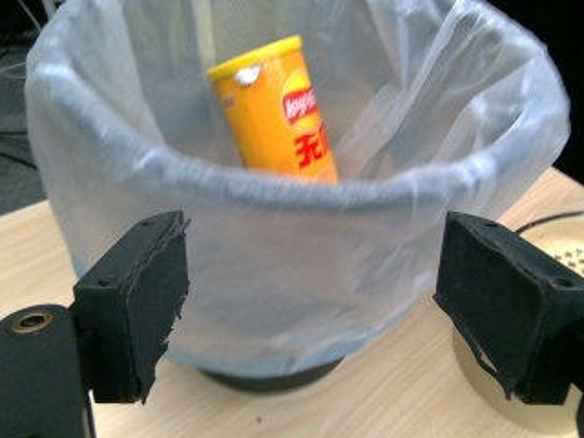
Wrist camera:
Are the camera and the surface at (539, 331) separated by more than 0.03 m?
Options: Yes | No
Yes

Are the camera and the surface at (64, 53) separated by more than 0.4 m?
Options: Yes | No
No

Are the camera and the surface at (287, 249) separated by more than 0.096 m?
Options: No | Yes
Yes

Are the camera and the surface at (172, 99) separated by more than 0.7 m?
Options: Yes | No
No

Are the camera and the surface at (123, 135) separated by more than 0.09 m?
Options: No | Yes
Yes

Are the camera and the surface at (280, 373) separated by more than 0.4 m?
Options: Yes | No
No

